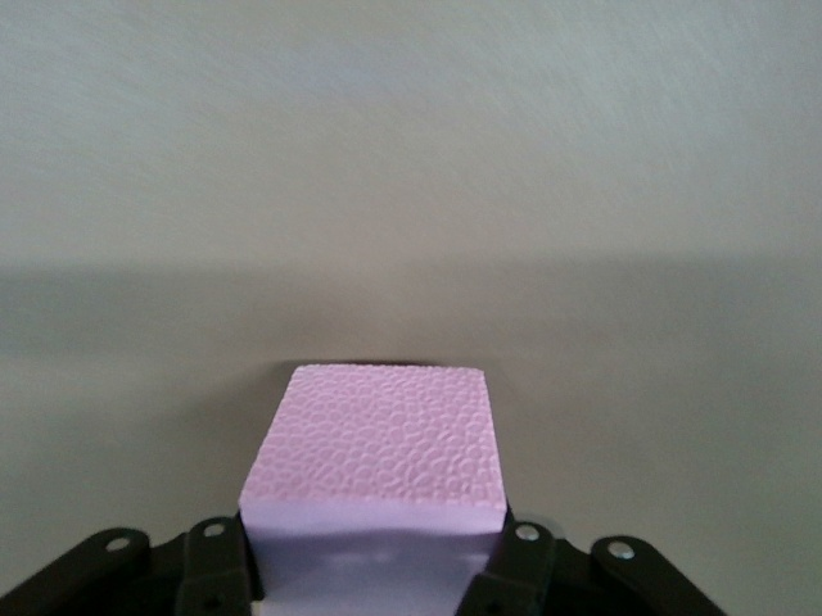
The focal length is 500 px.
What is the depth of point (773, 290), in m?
0.188
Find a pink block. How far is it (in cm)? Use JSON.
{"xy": [375, 480], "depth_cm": 11.2}
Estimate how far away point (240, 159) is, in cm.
15.9
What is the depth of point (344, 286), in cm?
17.3
